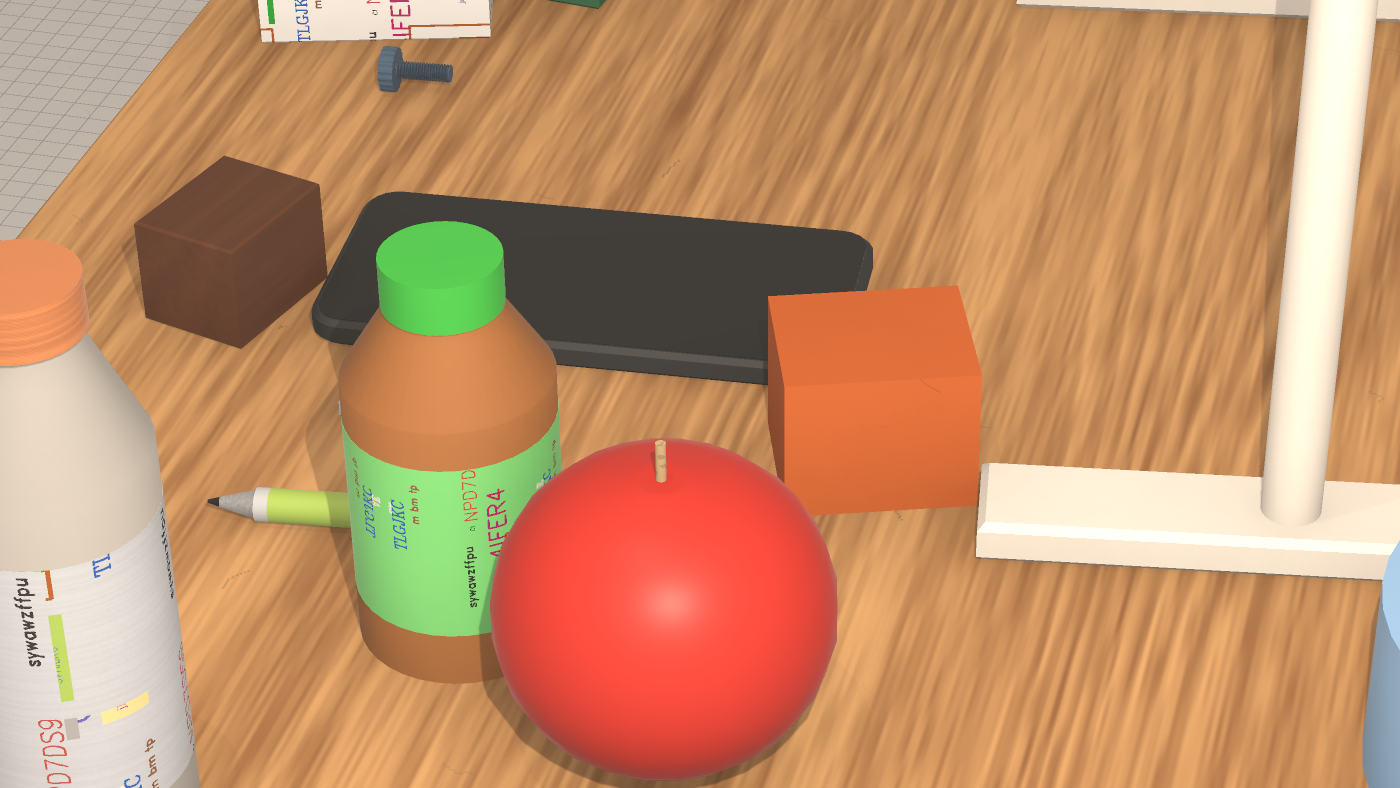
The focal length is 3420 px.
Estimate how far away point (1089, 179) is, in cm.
104.1
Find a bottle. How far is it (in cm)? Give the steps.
Pixel: (441, 447)
Edge pixels: (438, 221), (465, 682)
Size in pixels = √((465 − 438)² + (682 − 221)²) = 462 px
Physical size ≈ 11.6 cm
Distance from the camera = focal length × physical size / size in pixels = 3420 × 11.6 / 462 = 85.9 cm
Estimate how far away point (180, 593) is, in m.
0.878
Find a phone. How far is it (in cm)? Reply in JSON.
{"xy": [616, 280], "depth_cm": 98.2}
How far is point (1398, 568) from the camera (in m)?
0.801
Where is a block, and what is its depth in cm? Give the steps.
Pixel: (231, 251)
Edge pixels: (148, 318), (313, 182)
Size in pixels = √((313 − 148)² + (318 − 182)²) = 214 px
Physical size ≈ 6.1 cm
Distance from the camera = focal length × physical size / size in pixels = 3420 × 6.1 / 214 = 97.5 cm
